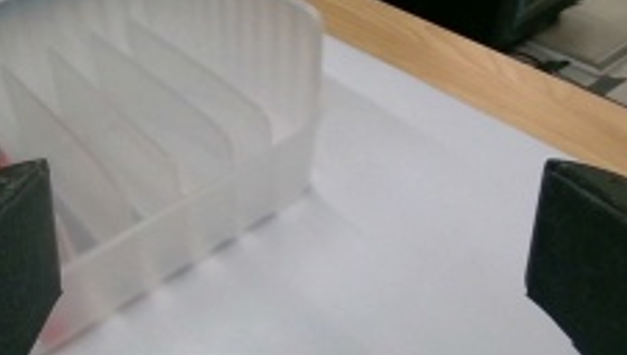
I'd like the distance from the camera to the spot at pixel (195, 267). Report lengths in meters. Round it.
0.28 meters

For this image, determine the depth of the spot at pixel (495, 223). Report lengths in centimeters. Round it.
30 centimeters

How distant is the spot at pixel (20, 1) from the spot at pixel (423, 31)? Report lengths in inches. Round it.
12 inches

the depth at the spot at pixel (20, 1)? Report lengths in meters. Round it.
0.29 meters

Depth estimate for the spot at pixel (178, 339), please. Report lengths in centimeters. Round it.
25 centimeters

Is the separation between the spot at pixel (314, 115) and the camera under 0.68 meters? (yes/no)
Yes

